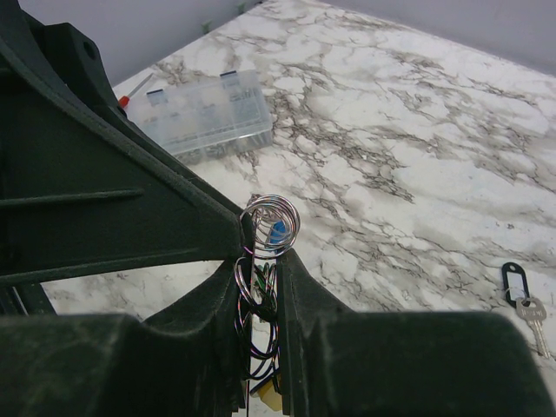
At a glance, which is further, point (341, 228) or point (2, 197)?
point (341, 228)

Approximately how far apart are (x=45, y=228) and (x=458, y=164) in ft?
1.450

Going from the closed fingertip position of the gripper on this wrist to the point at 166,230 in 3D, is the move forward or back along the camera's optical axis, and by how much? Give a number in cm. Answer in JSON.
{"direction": "back", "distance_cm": 4.2}

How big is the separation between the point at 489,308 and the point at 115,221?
0.343m

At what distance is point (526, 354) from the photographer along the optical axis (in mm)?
31

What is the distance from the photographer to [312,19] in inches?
26.87

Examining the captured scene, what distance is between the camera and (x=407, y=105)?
50.1 cm

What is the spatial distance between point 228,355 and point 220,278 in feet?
0.106

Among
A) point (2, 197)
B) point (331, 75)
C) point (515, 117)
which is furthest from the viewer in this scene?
point (331, 75)

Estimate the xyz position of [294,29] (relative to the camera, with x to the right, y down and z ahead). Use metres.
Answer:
(0.028, -0.359, 0.667)

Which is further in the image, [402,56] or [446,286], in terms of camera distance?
[402,56]

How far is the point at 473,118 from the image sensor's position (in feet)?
1.539

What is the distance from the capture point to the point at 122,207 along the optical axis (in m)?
0.107

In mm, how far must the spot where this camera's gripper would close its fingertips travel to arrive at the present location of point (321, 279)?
223

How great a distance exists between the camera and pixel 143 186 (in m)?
0.107

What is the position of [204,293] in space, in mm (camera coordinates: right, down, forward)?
(-21, 22, 92)

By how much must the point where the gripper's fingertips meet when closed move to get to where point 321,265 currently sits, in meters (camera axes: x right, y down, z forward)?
(0.049, 0.039, 0.220)

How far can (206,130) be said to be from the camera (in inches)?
18.32

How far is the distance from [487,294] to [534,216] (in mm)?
116

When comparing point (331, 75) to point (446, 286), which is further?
point (331, 75)

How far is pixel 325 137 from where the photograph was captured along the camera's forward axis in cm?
48.2

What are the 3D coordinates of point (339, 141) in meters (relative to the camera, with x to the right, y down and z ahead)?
(0.081, -0.097, 0.474)

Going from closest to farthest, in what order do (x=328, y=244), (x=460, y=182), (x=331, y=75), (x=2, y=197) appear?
(x=2, y=197) → (x=328, y=244) → (x=460, y=182) → (x=331, y=75)

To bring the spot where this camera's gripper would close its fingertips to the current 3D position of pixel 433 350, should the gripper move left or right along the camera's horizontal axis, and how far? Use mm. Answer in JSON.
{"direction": "right", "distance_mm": 20}

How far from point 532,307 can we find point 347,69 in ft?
1.426

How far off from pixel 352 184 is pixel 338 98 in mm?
173

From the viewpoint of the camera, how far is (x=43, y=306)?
1.272ft
